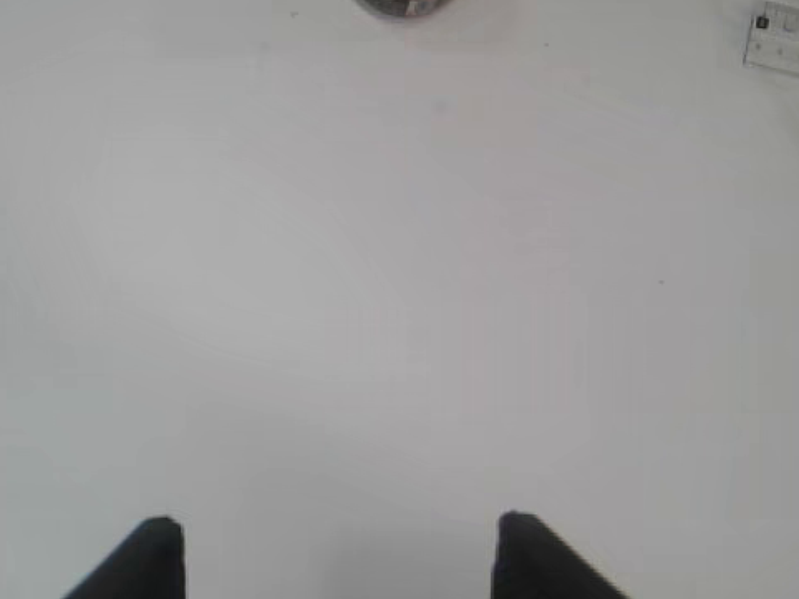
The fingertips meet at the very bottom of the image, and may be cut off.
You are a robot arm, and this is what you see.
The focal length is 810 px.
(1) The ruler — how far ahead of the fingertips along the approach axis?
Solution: Roughly 292 mm.
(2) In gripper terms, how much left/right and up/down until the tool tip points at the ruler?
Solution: 198 mm right, 76 mm up.
